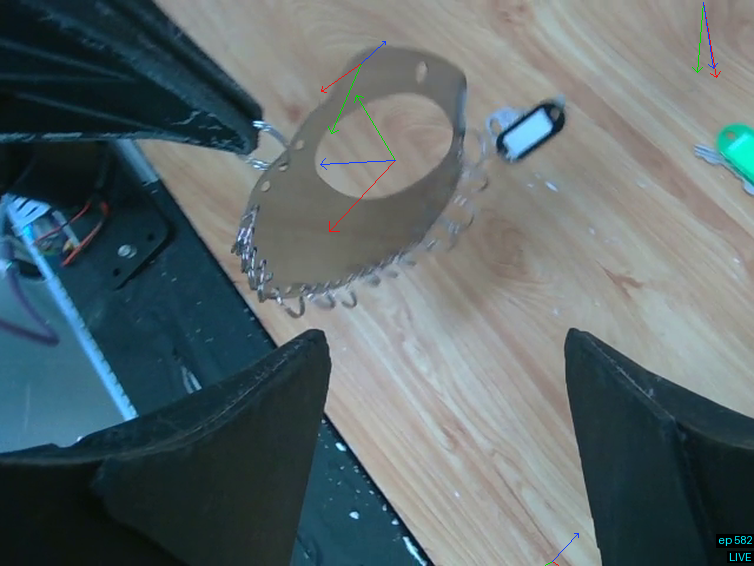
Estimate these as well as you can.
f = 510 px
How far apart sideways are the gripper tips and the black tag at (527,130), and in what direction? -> 5.7 cm right
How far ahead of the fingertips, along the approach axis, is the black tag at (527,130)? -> ~20.1 cm
